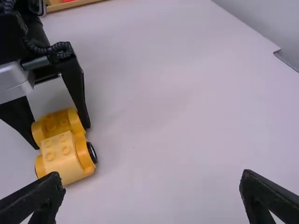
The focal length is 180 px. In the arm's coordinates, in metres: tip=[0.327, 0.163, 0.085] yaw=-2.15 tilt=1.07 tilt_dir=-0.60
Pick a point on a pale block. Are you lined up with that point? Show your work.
Pale block: pixel (62, 154)
Going straight down, the gripper lands at: (147, 213)
Gap right in the picture ≈ -0.089 m
Gap up in the picture ≈ 0.048 m
Picture right, in the arm's axes = (cos(yaw), sin(yaw)) = (cos(-2.15), sin(-2.15)) = (-0.547, -0.837)
Picture up, in the arm's axes = (-sin(yaw), cos(yaw)) = (0.837, -0.547)
Move = gap right * picture right + gap up * picture up = -0.089 * (-0.547, -0.837) + 0.048 * (0.837, -0.547) = (0.089, 0.048) m
New position = tip + move = (0.327, 0.163) + (0.089, 0.048) = (0.416, 0.211) m
Distance to move = sqrt(0.089^2 + 0.048^2) = 0.101 m
Lined up (within 0.02 m)? 0.101 >= 0.02, so no
